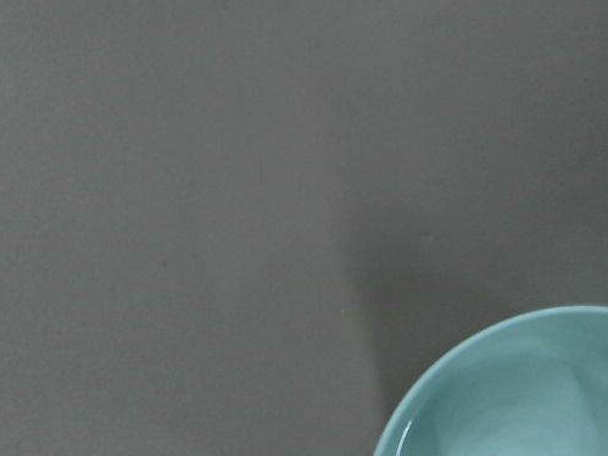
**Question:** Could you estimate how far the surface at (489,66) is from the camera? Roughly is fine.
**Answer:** 20 cm

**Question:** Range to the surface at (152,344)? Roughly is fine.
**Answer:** 19 cm

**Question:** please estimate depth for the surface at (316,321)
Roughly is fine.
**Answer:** 19 cm

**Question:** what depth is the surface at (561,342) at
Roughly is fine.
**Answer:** 19 cm

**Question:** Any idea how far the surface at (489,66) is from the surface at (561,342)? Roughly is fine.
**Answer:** 10 cm

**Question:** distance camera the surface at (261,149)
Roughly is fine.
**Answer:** 20 cm

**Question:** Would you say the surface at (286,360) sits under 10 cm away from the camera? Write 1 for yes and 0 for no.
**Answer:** 0

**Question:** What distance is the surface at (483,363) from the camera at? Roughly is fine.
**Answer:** 19 cm

